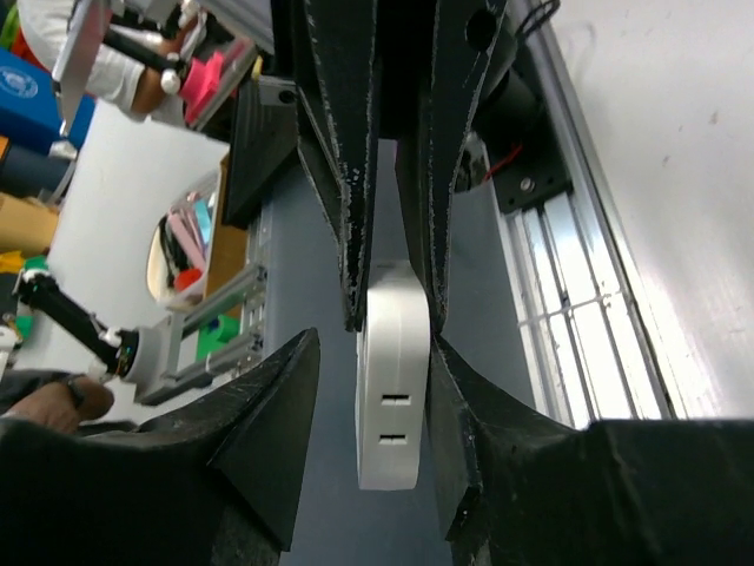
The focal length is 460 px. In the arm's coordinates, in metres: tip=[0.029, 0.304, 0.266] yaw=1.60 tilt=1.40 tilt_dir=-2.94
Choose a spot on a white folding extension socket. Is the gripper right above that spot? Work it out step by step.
White folding extension socket: at (394, 339)
Going straight down, the gripper lands at: (653, 426)
Gap right in the picture ≈ 0.020 m (measured in the arm's xy plane; from this camera angle, the point appears left of the landing spot)
Gap up in the picture ≈ -0.007 m (measured in the arm's xy plane; from this camera angle, the point appears above the landing spot)
Picture right, in the arm's axes = (cos(yaw), sin(yaw)) = (cos(1.60), sin(1.60)) = (-0.029, 1.000)
Picture up, in the arm's axes = (-sin(yaw), cos(yaw)) = (-1.000, -0.029)
Move = gap right * picture right + gap up * picture up = 0.020 * (-0.029, 1.000) + (-0.007) * (-1.000, -0.029) = (0.006, 0.020) m
Goal = tip + move = (0.029, 0.304) + (0.006, 0.020) = (0.035, 0.324) m
Length of the move = sqrt(0.006^2 + 0.020^2) = 0.021 m
Lined up (within 0.02 m)? 0.021 >= 0.02, so no
